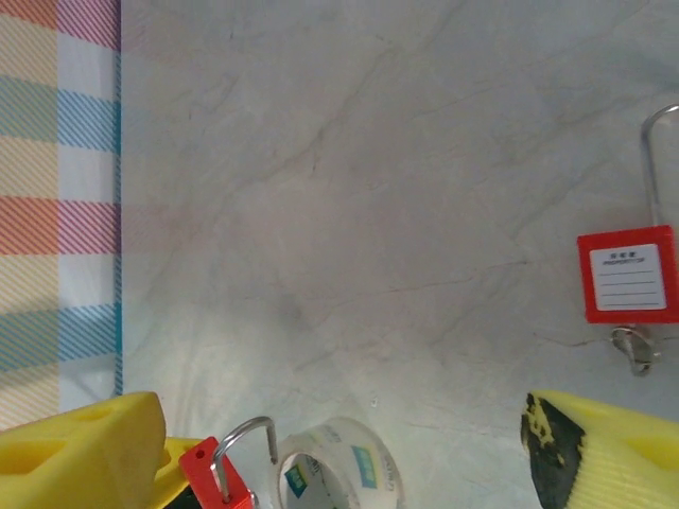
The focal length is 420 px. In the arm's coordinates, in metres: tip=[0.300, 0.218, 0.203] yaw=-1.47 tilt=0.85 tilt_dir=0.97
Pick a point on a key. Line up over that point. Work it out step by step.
Key: pixel (634, 348)
Spot straight below the gripper: (563, 325)
Offset right in the image: about 0.033 m
Offset up in the image: about -0.009 m
Image right, in the arm's axes = (cos(yaw), sin(yaw)) = (cos(-1.47), sin(-1.47)) = (0.101, -0.995)
Image up, in the arm's axes = (-sin(yaw), cos(yaw)) = (0.995, 0.101)
Move = offset right * image right + offset up * image up = 0.033 * (0.101, -0.995) + (-0.009) * (0.995, 0.101) = (-0.006, -0.034) m
Target = tip + move = (0.300, 0.218) + (-0.006, -0.034) = (0.294, 0.184) m
Length of the move = sqrt((-0.006)^2 + (-0.034)^2) = 0.035 m
Lined up already (within 0.02 m)? 0.035 >= 0.02, so no
